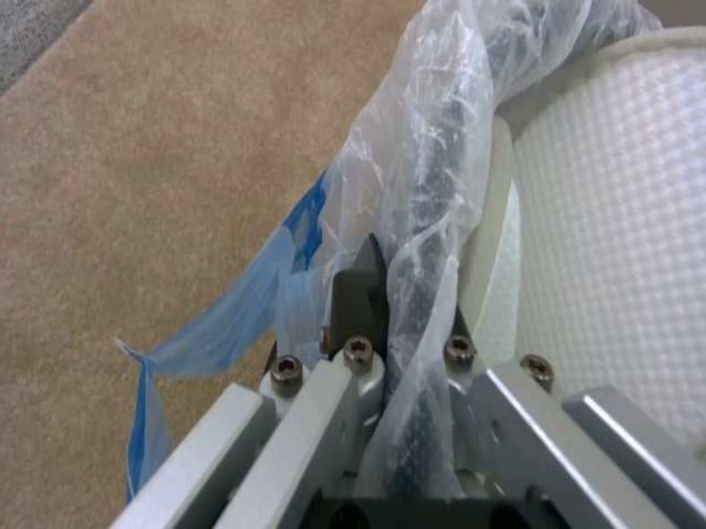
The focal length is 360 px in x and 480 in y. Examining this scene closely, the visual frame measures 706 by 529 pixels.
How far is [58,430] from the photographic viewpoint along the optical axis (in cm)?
29.3

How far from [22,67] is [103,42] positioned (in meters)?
0.086

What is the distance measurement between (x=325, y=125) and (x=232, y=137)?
0.431 ft

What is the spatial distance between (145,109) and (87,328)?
8.40 inches

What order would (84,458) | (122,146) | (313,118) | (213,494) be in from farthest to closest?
(313,118), (122,146), (84,458), (213,494)

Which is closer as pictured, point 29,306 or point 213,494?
point 213,494

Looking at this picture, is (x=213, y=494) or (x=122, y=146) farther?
(x=122, y=146)

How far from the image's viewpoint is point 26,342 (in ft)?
1.017

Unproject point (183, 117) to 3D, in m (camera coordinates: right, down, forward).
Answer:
(-0.208, -0.139, 0.442)

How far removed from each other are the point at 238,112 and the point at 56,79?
0.664 ft

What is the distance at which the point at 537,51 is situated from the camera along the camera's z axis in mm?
130

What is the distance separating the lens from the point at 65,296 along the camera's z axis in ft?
1.089

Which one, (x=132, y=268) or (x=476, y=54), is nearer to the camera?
(x=476, y=54)

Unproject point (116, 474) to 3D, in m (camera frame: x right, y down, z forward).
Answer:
(-0.194, 0.129, 0.294)

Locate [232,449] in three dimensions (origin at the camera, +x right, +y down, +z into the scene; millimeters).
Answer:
(-24, 28, 72)

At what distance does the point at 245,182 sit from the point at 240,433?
1.259 ft

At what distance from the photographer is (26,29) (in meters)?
0.427

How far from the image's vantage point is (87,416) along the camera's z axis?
0.303 m

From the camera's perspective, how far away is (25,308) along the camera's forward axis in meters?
0.319

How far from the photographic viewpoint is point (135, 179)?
0.393 metres

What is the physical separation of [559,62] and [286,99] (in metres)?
0.425

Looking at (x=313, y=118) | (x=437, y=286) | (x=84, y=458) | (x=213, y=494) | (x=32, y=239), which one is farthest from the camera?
(x=313, y=118)

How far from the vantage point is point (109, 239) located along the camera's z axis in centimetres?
36.1
